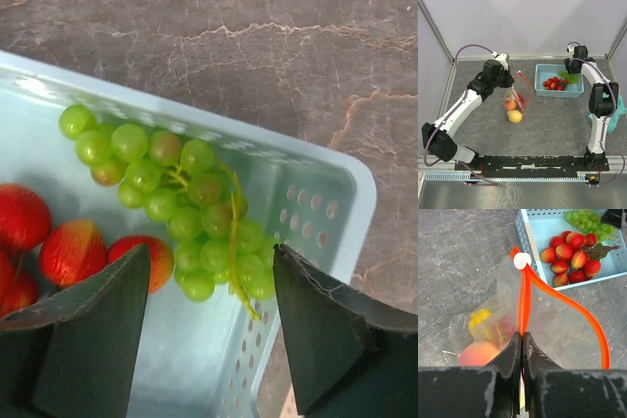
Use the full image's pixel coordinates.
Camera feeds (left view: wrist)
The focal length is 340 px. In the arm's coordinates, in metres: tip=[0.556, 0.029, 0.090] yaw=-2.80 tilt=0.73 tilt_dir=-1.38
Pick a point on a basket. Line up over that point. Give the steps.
Basket: pixel (347, 179)
Spot straight below the gripper: (202, 230)
Offset right in the picture ≈ 0.058 m
Offset up in the picture ≈ 0.031 m
Picture right, in the arm's axes = (cos(yaw), sin(yaw)) = (cos(-2.80), sin(-2.80)) = (-0.942, -0.335)
Picture up, in the arm's axes = (-sin(yaw), cos(yaw)) = (0.335, -0.942)
Move = offset right × picture right + offset up × picture up = 0.058 × (-0.942, -0.335) + 0.031 × (0.335, -0.942) = (-0.044, -0.049) m
New position = tip + move = (0.556, 0.029) + (-0.044, -0.049) = (0.512, -0.020) m
Distance to move = √((-0.044)² + (-0.049)²) = 0.066 m
Lined up to begin with (within 0.02 m)? 0.066 ≥ 0.02, so no
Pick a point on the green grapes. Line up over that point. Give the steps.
Green grapes: pixel (189, 208)
Spot straight below the gripper: (202, 230)
Offset right in the picture ≈ -0.006 m
Offset up in the picture ≈ 0.012 m
Picture right, in the arm's axes = (cos(yaw), sin(yaw)) = (cos(-2.80), sin(-2.80)) = (-0.942, -0.335)
Picture up, in the arm's axes = (-sin(yaw), cos(yaw)) = (0.335, -0.942)
Move = offset right × picture right + offset up × picture up = -0.006 × (-0.942, -0.335) + 0.012 × (0.335, -0.942) = (0.010, -0.009) m
New position = tip + move = (0.556, 0.029) + (0.010, -0.009) = (0.566, 0.020) m
Distance to move = √(0.010² + (-0.009)²) = 0.013 m
Lined up to begin with (within 0.02 m)? 0.013 < 0.02, so yes
